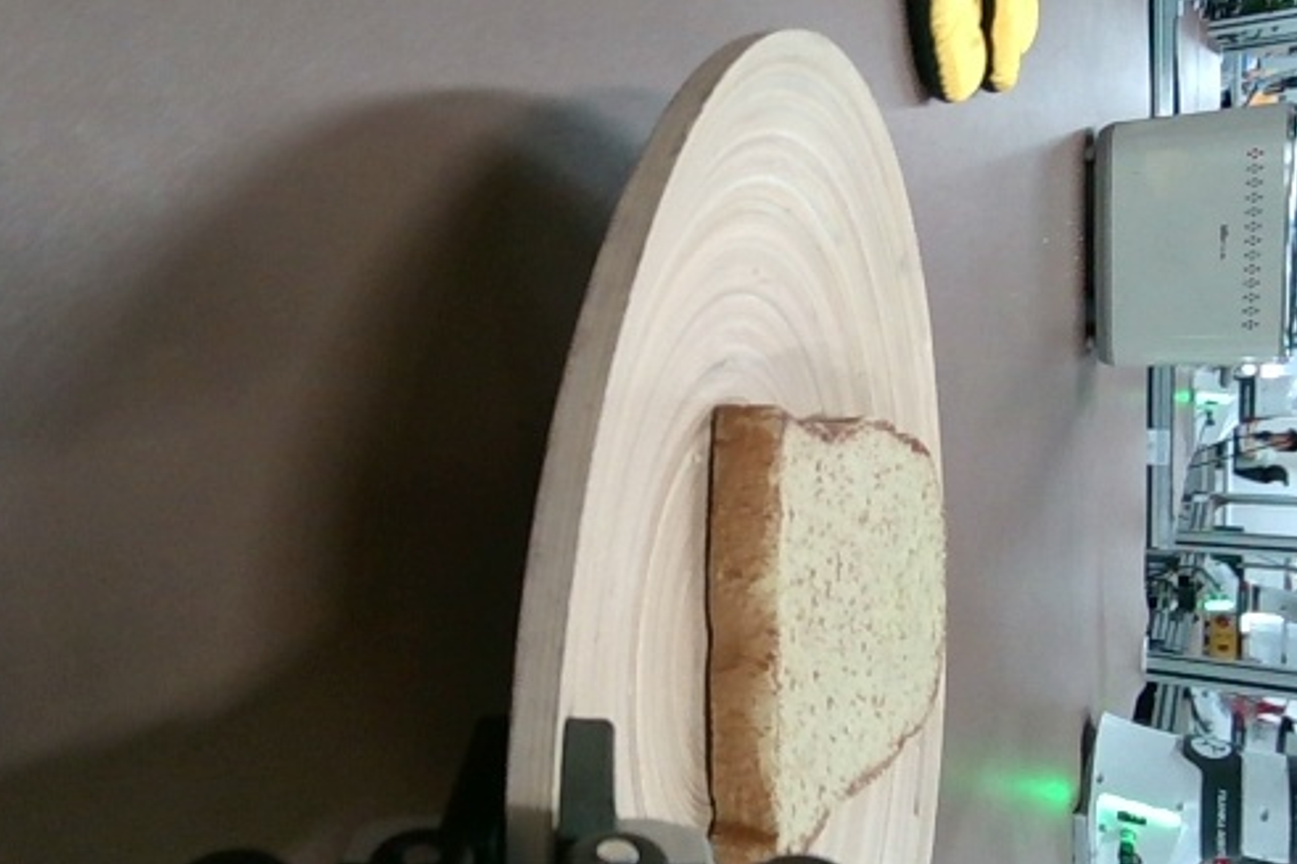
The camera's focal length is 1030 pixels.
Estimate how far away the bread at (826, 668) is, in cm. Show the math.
Real size: about 10.7 cm
Opposite edges: (826, 421), (826, 823)
Size in pixels = 823 - 421 = 402 px
Distance = focal length * real size / size in pixels = 1030 * 10.7 / 402 = 27.4 cm
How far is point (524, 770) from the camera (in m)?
0.134
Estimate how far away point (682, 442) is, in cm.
23.7
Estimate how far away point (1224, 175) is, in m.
0.938
